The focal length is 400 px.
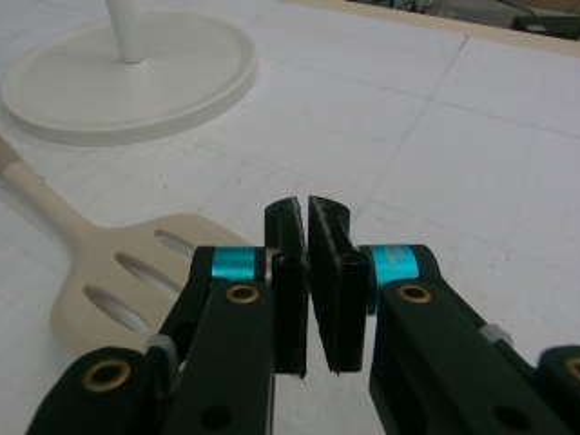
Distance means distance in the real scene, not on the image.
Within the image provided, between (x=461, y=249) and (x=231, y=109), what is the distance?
184 millimetres

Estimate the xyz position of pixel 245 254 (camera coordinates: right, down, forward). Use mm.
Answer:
(-10, 8, 85)

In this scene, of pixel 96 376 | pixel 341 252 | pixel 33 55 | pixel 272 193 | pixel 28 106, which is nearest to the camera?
pixel 96 376

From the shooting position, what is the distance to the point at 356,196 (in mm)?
230

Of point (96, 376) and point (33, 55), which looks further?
point (33, 55)

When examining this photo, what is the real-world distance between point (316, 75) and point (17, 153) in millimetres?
232

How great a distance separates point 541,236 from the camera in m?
0.212

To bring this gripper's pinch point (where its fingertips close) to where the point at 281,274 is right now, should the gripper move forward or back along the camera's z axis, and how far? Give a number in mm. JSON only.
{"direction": "back", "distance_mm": 34}

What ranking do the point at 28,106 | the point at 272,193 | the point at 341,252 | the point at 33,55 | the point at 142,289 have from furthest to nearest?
the point at 33,55 > the point at 28,106 > the point at 272,193 > the point at 142,289 > the point at 341,252

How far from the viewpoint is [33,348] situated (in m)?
0.161

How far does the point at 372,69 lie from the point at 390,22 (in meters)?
0.105

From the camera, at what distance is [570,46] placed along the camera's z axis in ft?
1.207

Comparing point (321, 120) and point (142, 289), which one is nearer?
point (142, 289)

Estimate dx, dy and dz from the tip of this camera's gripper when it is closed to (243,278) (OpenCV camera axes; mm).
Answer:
(-10, 6, -31)

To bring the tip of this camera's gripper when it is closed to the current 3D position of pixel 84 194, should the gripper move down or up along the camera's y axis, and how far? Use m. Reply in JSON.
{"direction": "up", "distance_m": 0.020}

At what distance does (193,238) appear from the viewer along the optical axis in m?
0.203

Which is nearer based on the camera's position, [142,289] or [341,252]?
[341,252]

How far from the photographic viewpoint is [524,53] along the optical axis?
358 mm

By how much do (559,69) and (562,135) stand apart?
0.327ft

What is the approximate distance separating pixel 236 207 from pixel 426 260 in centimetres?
15.1

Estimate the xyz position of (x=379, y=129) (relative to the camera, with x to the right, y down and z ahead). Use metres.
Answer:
(0.061, -0.061, 0.276)

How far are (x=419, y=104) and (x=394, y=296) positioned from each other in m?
0.262

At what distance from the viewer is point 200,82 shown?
0.296 m

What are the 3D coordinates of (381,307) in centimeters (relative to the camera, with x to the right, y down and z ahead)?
(1.6, 1.6, 7.2)

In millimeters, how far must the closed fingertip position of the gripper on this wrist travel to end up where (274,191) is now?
121

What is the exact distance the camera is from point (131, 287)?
181 millimetres

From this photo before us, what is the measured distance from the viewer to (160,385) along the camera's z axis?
0.057 meters
